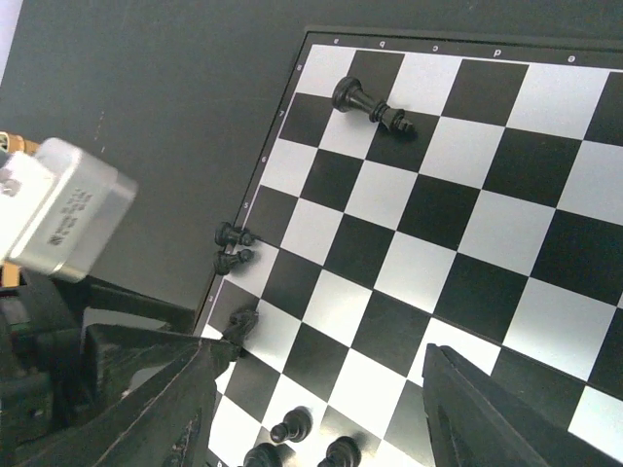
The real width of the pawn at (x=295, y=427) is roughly fourteen millimetres.
